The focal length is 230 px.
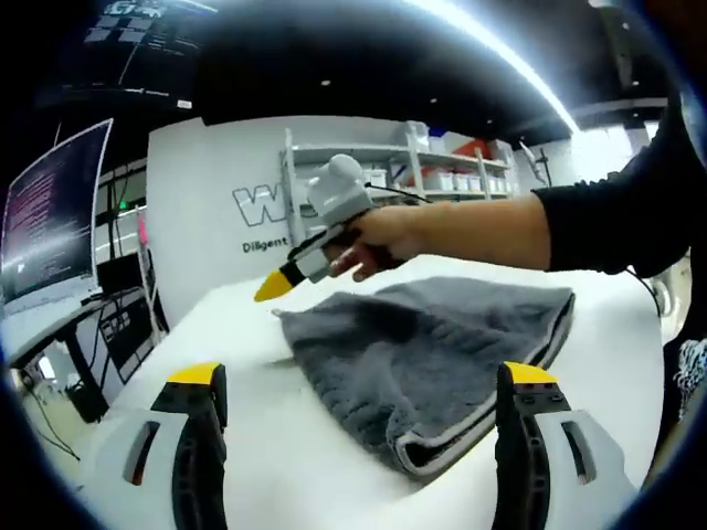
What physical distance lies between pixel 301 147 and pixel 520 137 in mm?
5166

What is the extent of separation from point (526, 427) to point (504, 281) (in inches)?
16.57

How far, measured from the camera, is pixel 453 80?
7.259 ft

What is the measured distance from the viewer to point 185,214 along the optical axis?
200.4 centimetres

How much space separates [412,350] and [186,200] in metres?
2.745

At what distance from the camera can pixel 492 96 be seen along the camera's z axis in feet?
8.243

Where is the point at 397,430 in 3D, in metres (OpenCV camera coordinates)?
(0.021, 0.089, 0.103)

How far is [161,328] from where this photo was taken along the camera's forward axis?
70.70 inches

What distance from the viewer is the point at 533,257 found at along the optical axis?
206 millimetres

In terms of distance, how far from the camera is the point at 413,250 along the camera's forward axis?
268mm

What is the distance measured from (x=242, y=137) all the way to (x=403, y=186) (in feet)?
7.738

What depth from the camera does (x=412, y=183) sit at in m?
3.363

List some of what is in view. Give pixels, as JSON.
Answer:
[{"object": "white tabletop", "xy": [276, 464]}]

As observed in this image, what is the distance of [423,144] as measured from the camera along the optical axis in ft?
9.129

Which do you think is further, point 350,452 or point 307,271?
point 307,271

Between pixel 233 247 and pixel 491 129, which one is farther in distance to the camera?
pixel 491 129

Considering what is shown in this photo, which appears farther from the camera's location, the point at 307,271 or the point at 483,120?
the point at 483,120

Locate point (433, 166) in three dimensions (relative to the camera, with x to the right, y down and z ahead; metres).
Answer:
(1.248, -1.615, 3.466)
